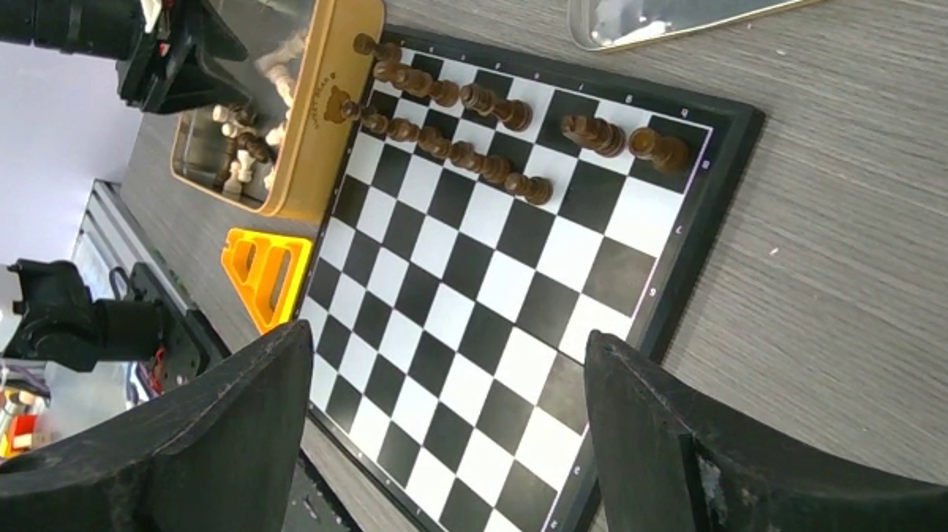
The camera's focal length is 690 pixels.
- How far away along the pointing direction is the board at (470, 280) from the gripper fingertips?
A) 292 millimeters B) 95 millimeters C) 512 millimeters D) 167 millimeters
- D
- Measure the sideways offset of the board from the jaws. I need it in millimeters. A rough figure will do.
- 10 millimeters to the right.
